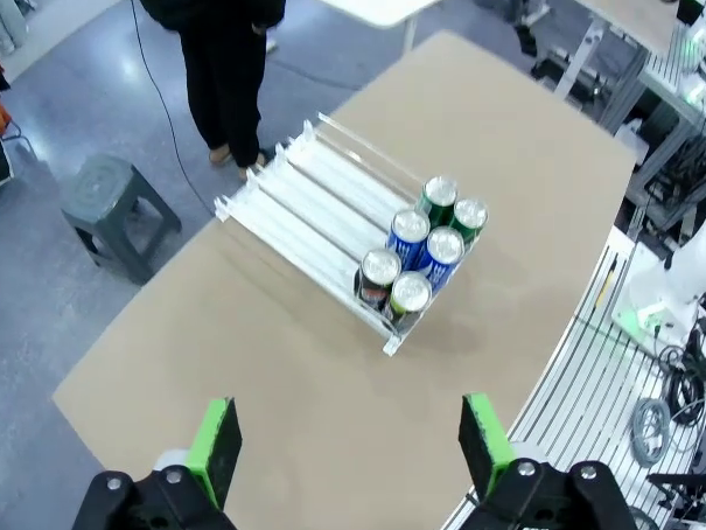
I want to know how far pixel (82, 147) is from the camera. [feet] Roughly is fine. 6 feet
distance camera pixel (466, 109)
[feet] Roughly is fine. 3 feet
Depth ordering question: pixel (651, 81) in front of pixel (451, 263) relative to the camera? (yes/no) no
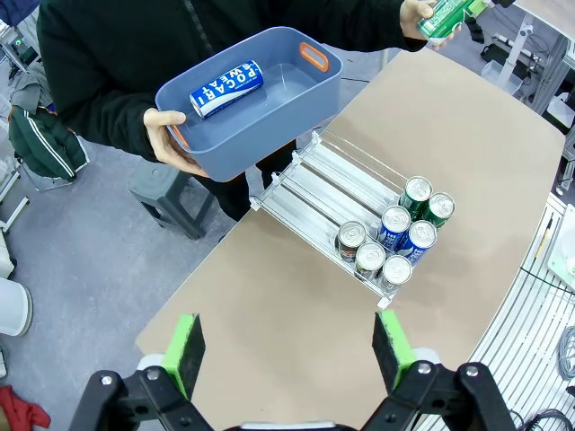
I want to know how far pixel (93, 301) is from the camera. [feet] Roughly is fine. 5 feet
distance camera pixel (496, 248)
[feet] Roughly is fine. 2 feet
Depth ordering question: pixel (494, 153) in front of pixel (27, 162) relative to the camera? (yes/no) yes
